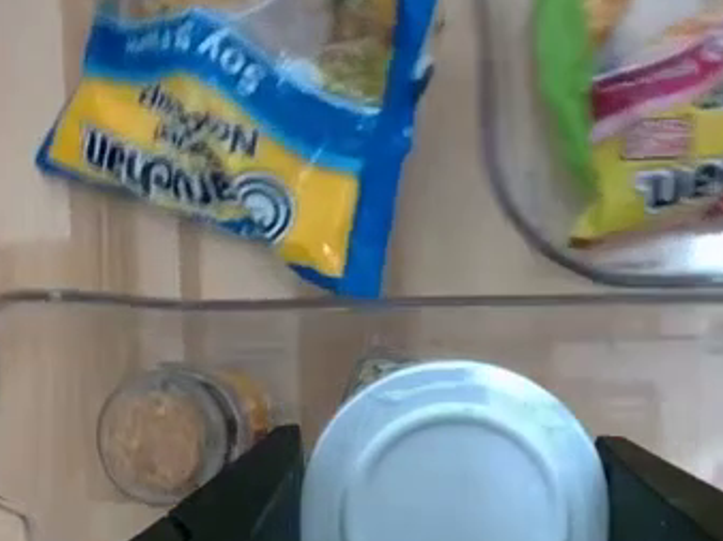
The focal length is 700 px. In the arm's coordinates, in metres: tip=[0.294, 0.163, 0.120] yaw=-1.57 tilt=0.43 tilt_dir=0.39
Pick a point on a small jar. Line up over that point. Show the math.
Small jar: pixel (161, 433)
Where the gripper would land: (455, 462)
Error right in the image ≈ -0.088 m
Error up in the image ≈ -0.004 m
Image right, in the arm's axes = (cos(yaw), sin(yaw)) = (cos(-1.57), sin(-1.57)) = (0.001, -1.000)
Image up, in the arm's axes = (-sin(yaw), cos(yaw)) = (1.000, 0.001)
Move = error right × image right + error up × image up = -0.088 × (0.001, -1.000) + (-0.004) × (1.000, 0.001) = (-0.004, 0.088) m
Goal = tip + move = (0.294, 0.163) + (-0.004, 0.088) = (0.290, 0.251) m
Length of the move = √((-0.004)² + 0.088²) = 0.088 m
Lined up already (within 0.02 m)? 0.088 ≥ 0.02, so no
